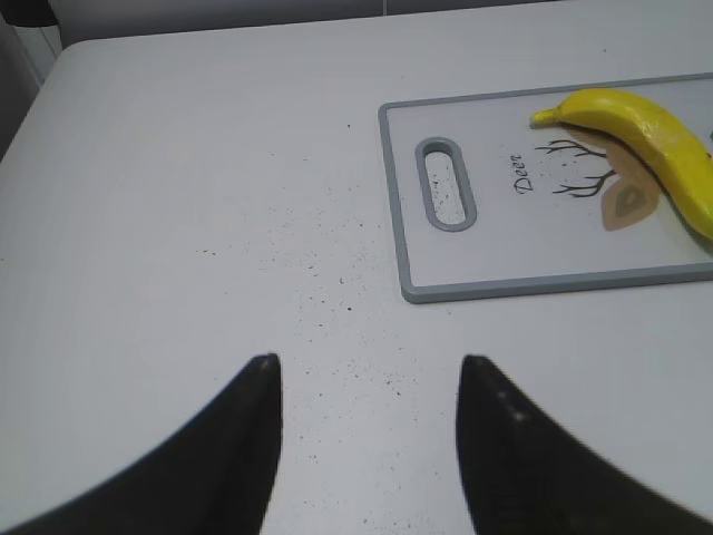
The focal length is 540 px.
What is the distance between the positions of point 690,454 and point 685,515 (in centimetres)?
29.8

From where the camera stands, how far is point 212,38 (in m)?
0.625

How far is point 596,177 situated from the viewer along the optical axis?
437 millimetres

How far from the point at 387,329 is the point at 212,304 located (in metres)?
0.129

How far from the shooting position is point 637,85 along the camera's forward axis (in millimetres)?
510

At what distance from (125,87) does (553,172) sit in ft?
1.432

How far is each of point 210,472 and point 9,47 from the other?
0.727 meters

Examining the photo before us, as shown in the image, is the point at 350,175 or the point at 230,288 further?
the point at 350,175

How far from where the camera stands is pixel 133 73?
0.592 m

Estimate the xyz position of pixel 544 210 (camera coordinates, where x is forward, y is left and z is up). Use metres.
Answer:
(0.421, -0.141, 0.032)

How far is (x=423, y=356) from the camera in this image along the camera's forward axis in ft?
1.182

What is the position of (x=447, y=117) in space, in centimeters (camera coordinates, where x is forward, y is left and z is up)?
(49.9, -7.9, 12.2)

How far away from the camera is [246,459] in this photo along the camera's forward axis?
9.2 centimetres

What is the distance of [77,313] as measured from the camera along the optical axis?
401 mm

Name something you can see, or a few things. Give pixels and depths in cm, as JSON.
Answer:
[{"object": "board", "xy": [501, 250], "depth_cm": 40.1}]

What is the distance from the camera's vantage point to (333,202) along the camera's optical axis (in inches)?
17.84

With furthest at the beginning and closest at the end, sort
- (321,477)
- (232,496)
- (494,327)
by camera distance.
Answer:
1. (494,327)
2. (321,477)
3. (232,496)

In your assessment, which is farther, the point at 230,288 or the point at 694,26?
the point at 694,26
